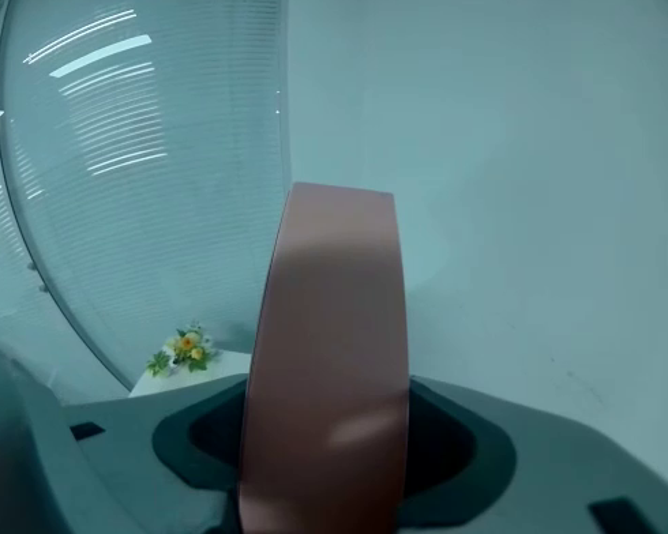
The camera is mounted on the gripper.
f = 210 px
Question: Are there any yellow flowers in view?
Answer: Yes, there are

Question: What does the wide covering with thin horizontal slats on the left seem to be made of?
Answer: Thin slats, probably metal or plastic

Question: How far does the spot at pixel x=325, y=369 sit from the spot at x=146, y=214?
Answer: ~82.6 centimeters

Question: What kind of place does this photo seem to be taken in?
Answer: Indoors, in a room with blinds

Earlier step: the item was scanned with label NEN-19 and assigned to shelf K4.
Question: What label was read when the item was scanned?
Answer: NEN-19

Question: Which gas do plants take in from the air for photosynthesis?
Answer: Carbon dioxide

